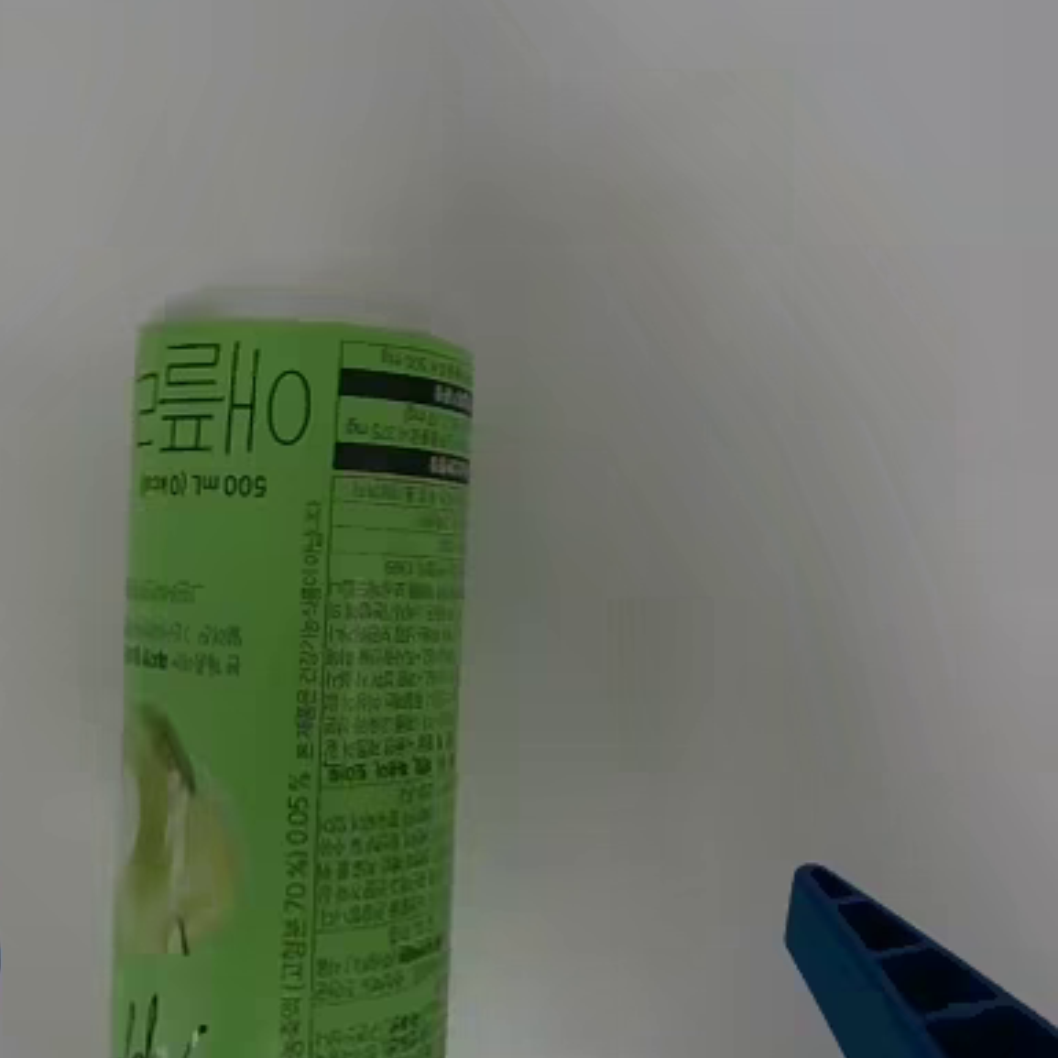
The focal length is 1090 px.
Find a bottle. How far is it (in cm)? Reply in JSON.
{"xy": [303, 820], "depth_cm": 17.5}
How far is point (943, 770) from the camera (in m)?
0.224
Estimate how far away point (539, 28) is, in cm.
23.5
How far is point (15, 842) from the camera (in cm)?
24.3
